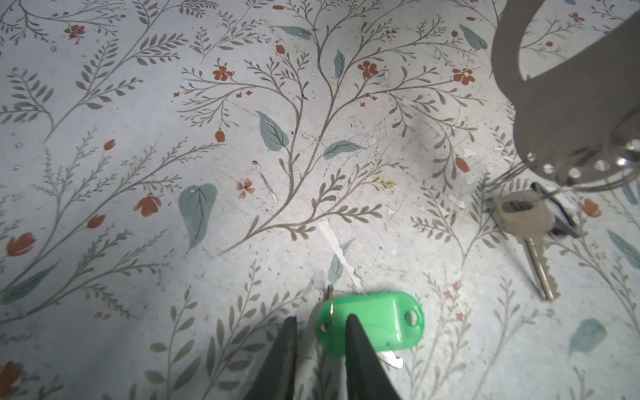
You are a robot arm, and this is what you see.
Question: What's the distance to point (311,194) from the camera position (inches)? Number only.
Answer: 5.0

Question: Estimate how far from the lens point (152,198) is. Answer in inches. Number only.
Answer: 4.7

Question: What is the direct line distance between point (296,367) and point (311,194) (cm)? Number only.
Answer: 7.7

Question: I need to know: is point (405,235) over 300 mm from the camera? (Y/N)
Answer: N

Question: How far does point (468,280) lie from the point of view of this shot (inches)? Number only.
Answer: 4.6

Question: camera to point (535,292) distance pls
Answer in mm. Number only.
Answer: 116

